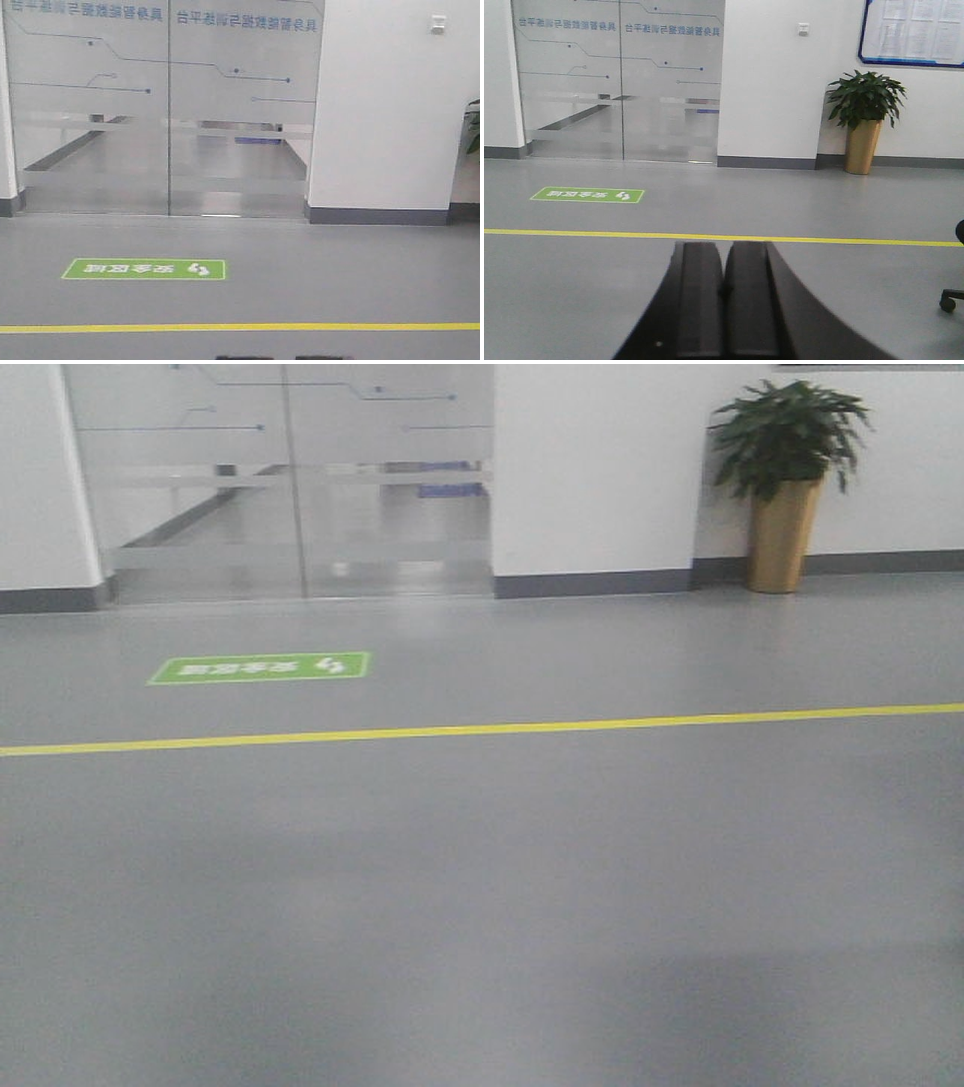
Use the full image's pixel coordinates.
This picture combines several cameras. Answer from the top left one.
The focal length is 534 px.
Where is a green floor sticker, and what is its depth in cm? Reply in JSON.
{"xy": [143, 269], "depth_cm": 264.8}
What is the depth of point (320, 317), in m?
2.257
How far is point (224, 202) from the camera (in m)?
3.498
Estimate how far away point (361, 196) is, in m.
3.548
